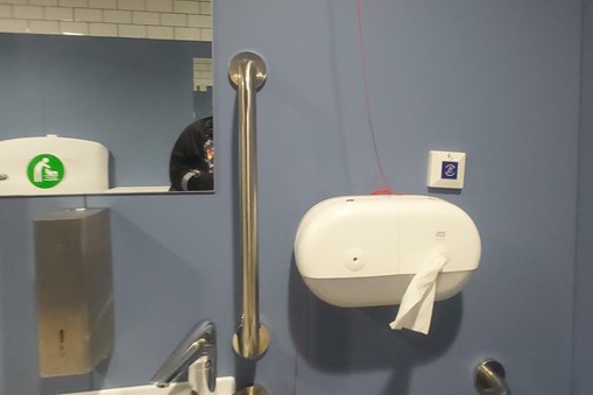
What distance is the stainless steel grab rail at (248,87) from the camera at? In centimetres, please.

83.3 centimetres

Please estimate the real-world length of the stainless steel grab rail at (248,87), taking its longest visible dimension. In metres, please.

0.611 metres

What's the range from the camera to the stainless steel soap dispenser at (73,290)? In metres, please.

0.787 metres

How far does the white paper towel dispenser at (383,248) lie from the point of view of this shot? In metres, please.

0.817 metres

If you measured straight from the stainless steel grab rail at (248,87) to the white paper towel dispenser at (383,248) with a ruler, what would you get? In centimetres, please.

42.2 centimetres

